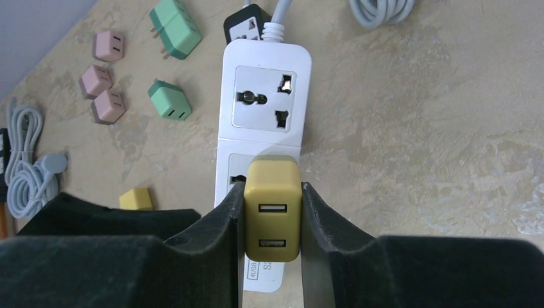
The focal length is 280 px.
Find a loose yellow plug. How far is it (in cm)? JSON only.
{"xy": [136, 199], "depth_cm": 39.1}
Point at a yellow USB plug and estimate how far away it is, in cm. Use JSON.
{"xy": [273, 209], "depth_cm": 12.0}
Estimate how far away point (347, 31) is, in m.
0.288
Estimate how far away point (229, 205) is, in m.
0.107
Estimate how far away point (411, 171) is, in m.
0.255
